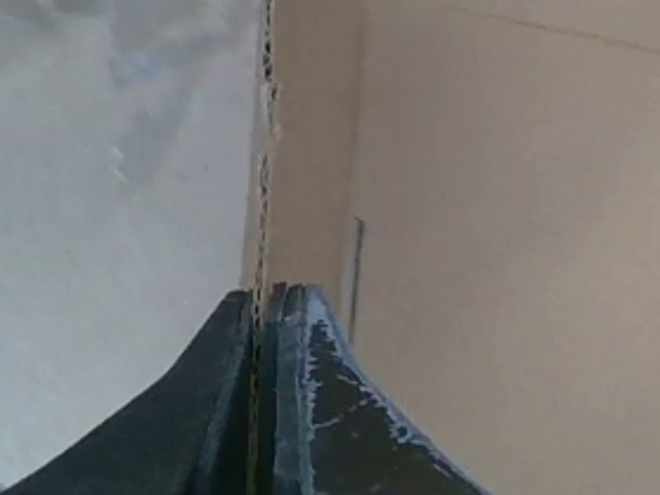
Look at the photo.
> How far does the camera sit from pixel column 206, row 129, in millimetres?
~289 millimetres
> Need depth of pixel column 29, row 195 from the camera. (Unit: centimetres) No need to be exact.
~28 centimetres
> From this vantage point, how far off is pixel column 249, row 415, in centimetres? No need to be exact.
~11 centimetres
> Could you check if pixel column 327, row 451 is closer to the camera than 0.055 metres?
No
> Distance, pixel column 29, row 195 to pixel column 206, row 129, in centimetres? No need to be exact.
~5 centimetres
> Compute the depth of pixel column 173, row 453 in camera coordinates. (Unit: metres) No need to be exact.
~0.09 metres
